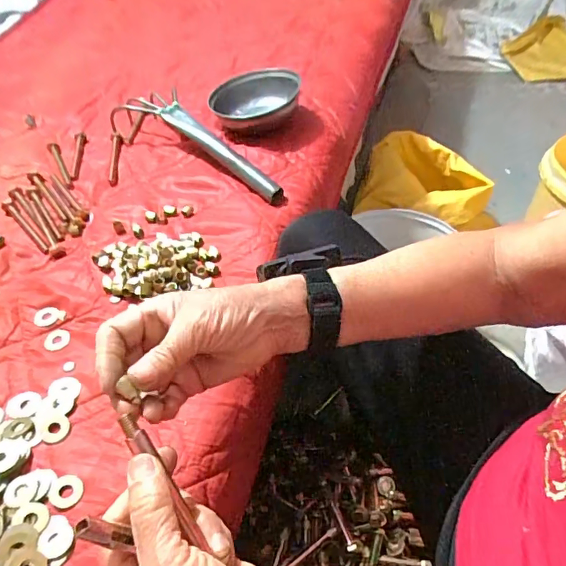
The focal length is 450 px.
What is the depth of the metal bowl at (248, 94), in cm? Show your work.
Endpoints: (208, 103), (300, 85)
Physical span ≈ 14.0 cm
Span in the image = sqrt((300 - 208)^2 + (103 - 85)^2) = 94 px
Depth = focal length * physical span / span in the image = 450 * 14.0 / 94 = 67.0 cm
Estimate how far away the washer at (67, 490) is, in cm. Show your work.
Endpoints: (47, 493), (83, 492)
Physical span ≈ 2.8 cm
Span in the image = sqrt((83 - 47)^2 + (493 - 492)^2) = 36 px
Depth = focal length * physical span / span in the image = 450 * 2.8 / 36 = 35.0 cm
